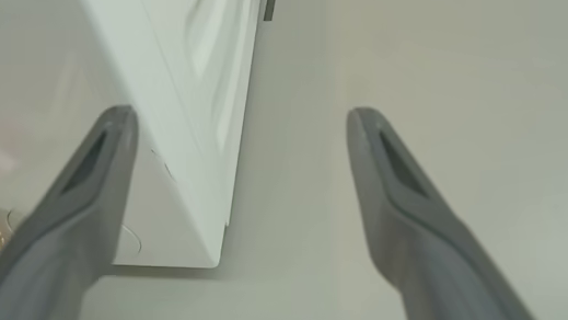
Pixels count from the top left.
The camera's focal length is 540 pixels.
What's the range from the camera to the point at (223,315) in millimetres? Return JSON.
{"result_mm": 491}

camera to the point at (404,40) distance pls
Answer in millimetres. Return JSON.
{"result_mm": 685}

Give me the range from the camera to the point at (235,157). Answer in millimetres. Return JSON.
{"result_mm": 560}

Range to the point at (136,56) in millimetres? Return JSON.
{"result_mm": 303}

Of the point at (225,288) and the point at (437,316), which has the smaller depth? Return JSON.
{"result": "point at (437,316)"}

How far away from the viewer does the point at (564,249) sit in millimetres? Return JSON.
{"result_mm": 503}

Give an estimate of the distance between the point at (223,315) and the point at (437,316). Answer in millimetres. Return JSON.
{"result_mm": 438}

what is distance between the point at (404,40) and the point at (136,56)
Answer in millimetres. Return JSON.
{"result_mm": 458}

